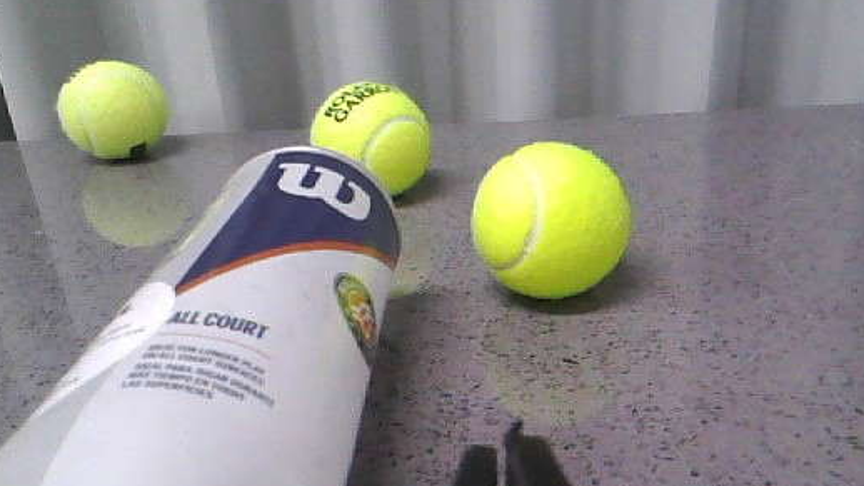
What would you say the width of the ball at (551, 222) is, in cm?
Roughly 6 cm
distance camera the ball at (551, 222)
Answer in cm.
Roughly 31 cm
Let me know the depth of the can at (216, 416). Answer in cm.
Roughly 17 cm
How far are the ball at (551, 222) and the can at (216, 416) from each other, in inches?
Roughly 7 in
